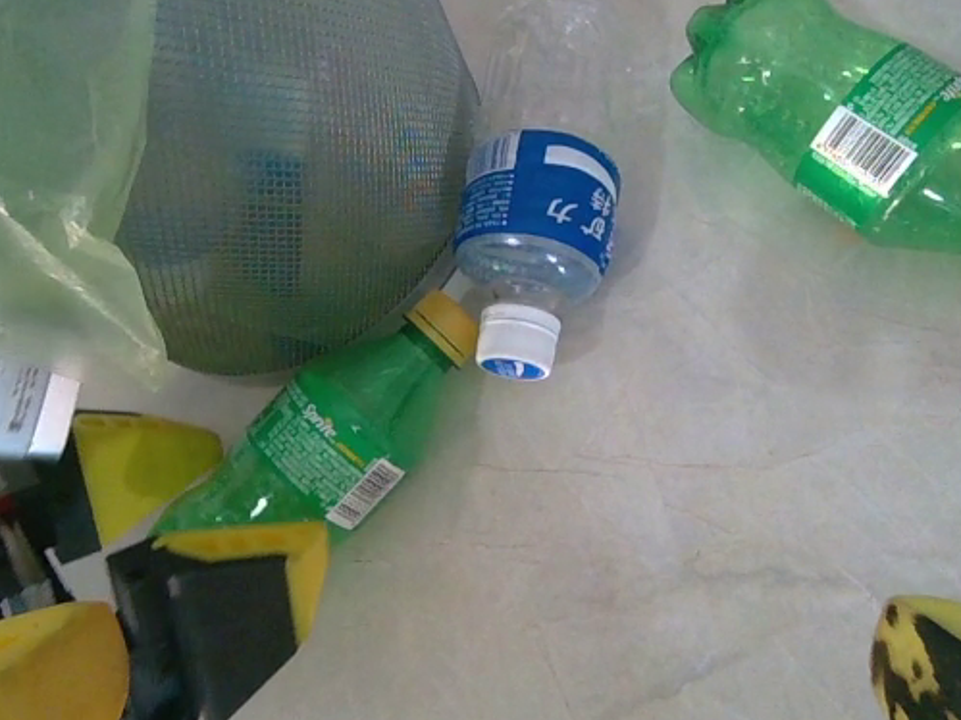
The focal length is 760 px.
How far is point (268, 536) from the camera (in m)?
0.245
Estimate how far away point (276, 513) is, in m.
0.287
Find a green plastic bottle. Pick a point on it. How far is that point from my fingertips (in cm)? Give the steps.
Where the fingertips would meet: pixel (496, 640), depth ≈ 9.3 cm
Green plastic bottle: pixel (341, 434), depth ≈ 28.7 cm
Ahead = object depth - fingertip depth = 28.7 - 9.3 = 19.4 cm
Right of the fingertips ≈ -5.5 cm
Down from the fingertips ≈ -0.5 cm
Total distance = sqrt(ahead^2 + right^2 + down^2) = sqrt(19.4^2 + (-5.5)^2 + (-0.5)^2) = 20.2 cm
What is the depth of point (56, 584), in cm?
23.6
